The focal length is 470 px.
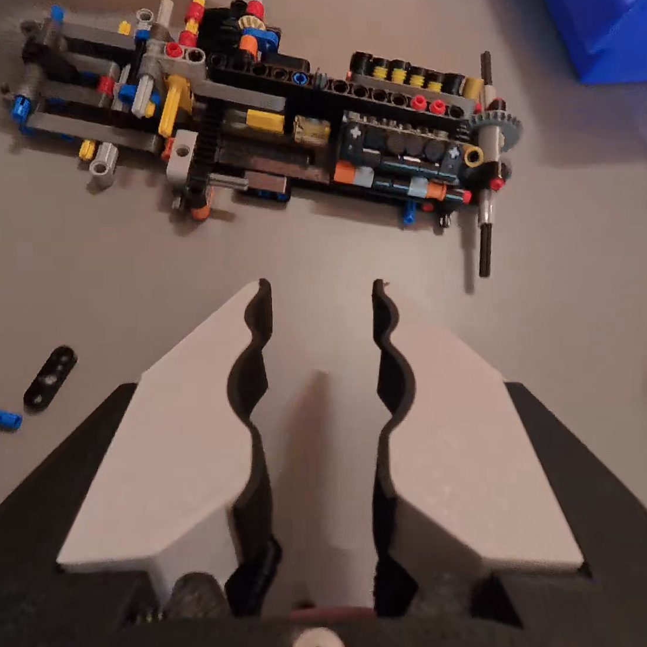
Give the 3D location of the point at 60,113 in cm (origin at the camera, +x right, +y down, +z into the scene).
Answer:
(-11.1, -8.8, 20.0)

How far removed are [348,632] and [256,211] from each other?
175 millimetres

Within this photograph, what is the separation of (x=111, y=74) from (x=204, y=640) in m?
0.221

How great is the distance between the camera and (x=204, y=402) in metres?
0.088

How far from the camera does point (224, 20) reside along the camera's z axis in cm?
20.1

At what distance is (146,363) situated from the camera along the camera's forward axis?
0.174 m

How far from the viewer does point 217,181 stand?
18.9 cm

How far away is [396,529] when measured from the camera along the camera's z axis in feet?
0.236

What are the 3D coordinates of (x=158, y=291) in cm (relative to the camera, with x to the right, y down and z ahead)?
(-6.5, -1.2, 18.4)

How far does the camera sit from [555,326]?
0.207 meters

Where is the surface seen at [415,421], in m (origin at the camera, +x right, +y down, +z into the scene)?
(0.016, 0.018, 0.084)

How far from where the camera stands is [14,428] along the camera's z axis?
0.159 metres

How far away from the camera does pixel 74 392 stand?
0.547 feet

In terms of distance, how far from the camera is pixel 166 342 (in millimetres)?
178
